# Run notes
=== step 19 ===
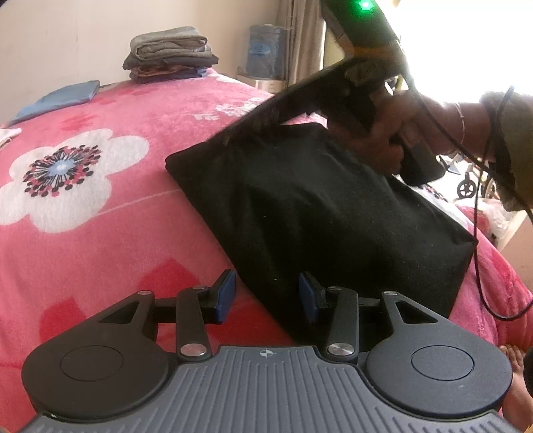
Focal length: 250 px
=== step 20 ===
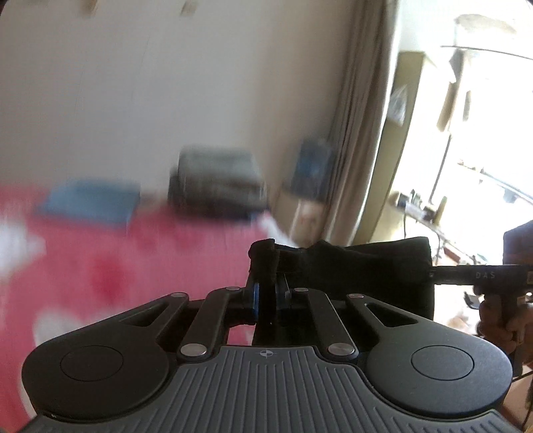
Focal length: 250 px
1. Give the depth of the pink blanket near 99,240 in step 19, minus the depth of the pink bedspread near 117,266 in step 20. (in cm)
-25.2cm
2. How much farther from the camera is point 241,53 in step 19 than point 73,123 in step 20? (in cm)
43.1cm
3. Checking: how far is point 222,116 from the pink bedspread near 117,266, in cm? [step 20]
120.1cm
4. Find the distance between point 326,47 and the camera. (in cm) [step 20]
138.5cm
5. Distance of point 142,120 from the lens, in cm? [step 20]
122.7cm
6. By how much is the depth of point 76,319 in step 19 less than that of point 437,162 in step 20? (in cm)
167.4cm
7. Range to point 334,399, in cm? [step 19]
4.1cm
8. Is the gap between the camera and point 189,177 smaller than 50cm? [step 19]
Yes
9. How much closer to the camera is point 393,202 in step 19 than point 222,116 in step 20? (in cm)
116.0cm
